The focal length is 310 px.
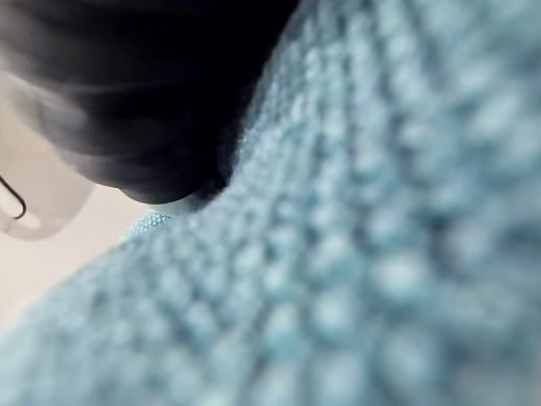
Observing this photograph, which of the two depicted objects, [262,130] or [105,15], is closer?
[105,15]

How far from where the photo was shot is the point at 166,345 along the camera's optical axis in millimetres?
63

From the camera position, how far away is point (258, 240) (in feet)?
0.216

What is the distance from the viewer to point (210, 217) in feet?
0.244

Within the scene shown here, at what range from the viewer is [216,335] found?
0.061 meters

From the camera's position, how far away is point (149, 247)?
7.2cm

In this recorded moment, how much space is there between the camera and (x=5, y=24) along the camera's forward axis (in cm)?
5.6

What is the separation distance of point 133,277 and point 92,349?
15 mm

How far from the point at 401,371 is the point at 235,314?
3.4 centimetres

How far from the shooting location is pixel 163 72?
0.067 meters

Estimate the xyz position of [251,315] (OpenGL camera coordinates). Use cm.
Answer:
(-0.4, -2.2, -6.1)

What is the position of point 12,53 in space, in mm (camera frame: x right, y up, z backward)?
(-52, 30, -64)

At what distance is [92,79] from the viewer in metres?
0.066

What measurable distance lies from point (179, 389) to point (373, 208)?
45mm

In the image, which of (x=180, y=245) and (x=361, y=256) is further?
(x=180, y=245)

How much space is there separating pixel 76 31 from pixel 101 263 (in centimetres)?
4.7

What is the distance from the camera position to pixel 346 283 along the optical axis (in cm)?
5.1

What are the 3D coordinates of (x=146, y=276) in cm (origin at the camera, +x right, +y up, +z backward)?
(-2.7, -1.6, -7.0)

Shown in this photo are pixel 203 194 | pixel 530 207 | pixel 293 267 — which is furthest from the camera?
pixel 203 194

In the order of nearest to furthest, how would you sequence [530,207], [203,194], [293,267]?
[530,207], [293,267], [203,194]

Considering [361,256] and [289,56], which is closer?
[361,256]
